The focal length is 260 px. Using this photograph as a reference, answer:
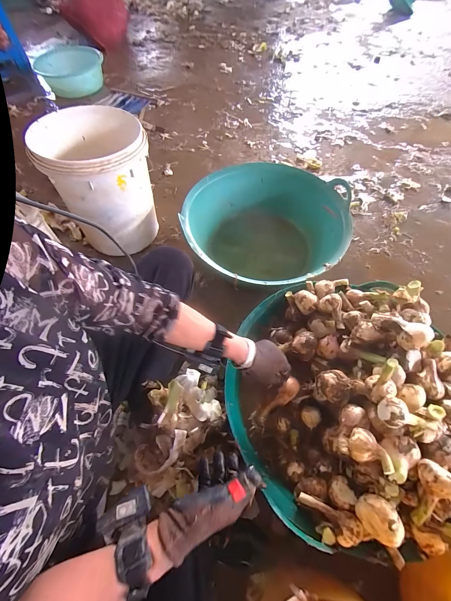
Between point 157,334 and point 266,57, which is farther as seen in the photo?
point 266,57

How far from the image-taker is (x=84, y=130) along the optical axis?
821 mm

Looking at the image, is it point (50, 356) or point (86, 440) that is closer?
point (50, 356)

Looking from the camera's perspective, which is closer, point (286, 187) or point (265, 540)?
point (265, 540)

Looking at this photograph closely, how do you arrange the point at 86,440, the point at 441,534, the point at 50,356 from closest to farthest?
the point at 50,356, the point at 86,440, the point at 441,534

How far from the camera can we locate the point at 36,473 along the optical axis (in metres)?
0.202

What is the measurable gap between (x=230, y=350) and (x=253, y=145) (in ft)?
4.175

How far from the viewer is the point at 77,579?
0.278m

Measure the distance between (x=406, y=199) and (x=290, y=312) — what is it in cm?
87.8

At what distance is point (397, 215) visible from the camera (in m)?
1.045

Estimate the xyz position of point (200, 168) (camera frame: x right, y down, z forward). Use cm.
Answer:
(-12.3, -64.9, 125.4)

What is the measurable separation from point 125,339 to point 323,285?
0.482 metres

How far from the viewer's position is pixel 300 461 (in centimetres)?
52.9

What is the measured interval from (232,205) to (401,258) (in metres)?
0.669

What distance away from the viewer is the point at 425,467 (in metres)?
0.405

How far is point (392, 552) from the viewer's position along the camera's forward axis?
1.323ft

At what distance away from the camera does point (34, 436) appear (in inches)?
8.70

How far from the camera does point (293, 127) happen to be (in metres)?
1.434

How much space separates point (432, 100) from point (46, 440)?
2.262 m

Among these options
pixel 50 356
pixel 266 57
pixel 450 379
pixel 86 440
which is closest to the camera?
pixel 50 356

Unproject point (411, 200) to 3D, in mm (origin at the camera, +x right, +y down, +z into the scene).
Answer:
(792, -424, 1089)

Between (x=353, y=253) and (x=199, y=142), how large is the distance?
1011mm

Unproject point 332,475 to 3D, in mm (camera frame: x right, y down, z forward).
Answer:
(199, 326, 475)
